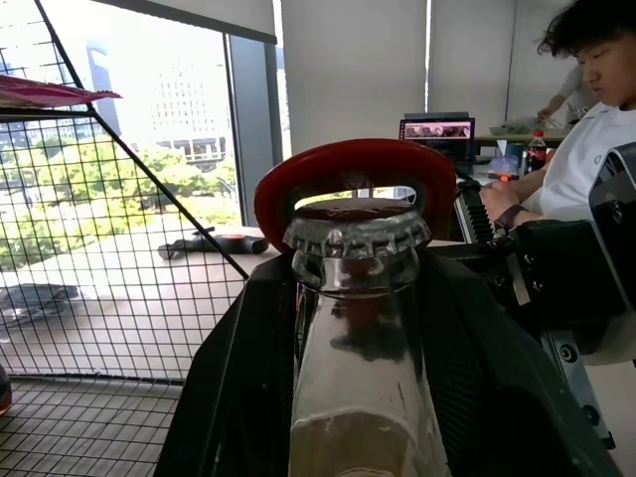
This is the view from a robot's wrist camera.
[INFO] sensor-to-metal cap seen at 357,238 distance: 7.7 cm
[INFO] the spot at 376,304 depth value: 8.3 cm
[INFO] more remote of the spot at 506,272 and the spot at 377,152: The spot at 506,272
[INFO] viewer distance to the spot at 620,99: 87.4 cm
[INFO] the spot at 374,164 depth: 7.9 cm
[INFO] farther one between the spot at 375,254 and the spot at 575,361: The spot at 575,361
